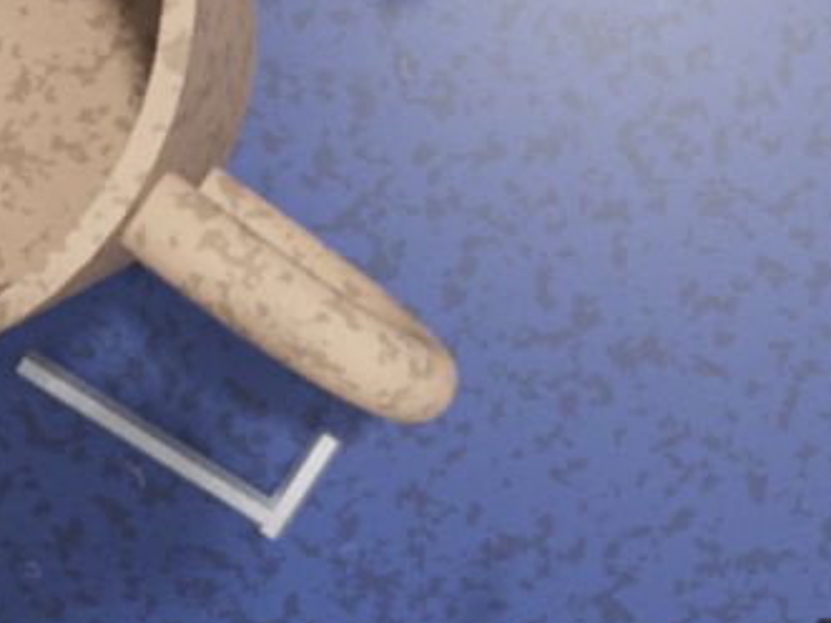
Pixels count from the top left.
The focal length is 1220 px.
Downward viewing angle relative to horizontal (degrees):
82
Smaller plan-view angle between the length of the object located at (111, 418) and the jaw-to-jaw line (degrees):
33
